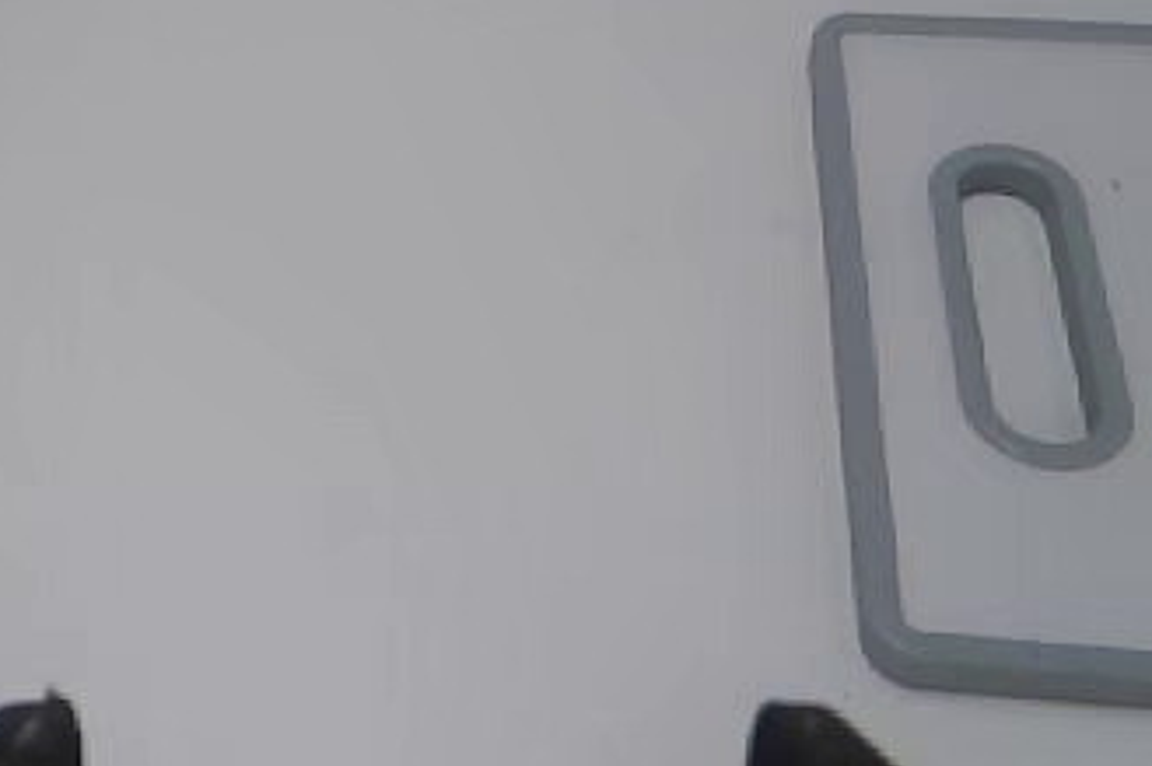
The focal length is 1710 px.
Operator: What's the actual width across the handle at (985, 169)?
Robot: Around 4.1 cm across.
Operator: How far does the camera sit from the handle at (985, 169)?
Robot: The depth is 48.0 cm.
